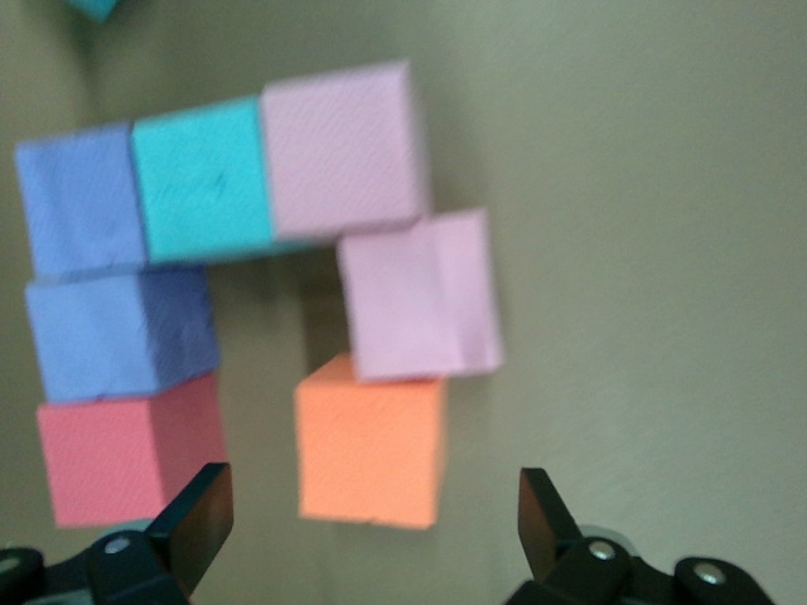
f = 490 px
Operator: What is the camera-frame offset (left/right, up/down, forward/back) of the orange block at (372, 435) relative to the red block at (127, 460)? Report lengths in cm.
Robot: right 11.6, up 2.0, back 2.8
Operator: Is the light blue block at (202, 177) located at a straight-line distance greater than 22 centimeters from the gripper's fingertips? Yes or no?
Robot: no
